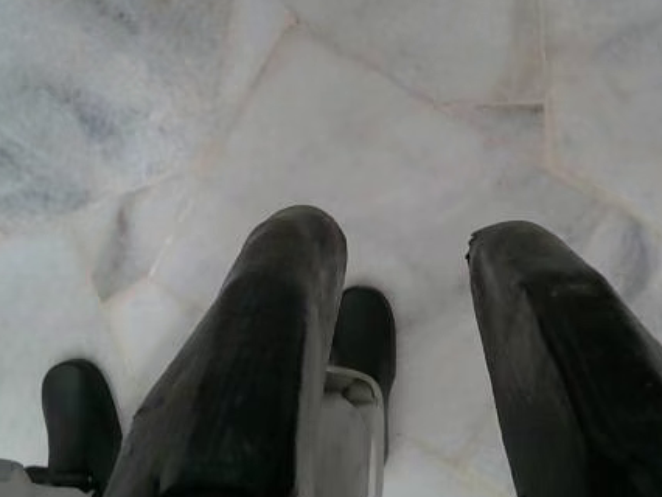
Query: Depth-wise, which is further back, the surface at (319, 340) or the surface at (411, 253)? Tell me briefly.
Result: The surface at (411, 253), I'd say.
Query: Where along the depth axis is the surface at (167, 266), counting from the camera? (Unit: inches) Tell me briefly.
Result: The surface at (167, 266) sits about 27.1 inches away.
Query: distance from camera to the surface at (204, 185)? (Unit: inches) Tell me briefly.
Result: Approximately 26.7 inches.
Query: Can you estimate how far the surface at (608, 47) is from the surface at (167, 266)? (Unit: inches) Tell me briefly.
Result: About 20.4 inches.
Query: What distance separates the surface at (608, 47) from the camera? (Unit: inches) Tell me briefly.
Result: Roughly 24.2 inches.
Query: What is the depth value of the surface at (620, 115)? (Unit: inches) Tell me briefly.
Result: It's roughly 24.2 inches from the lens.
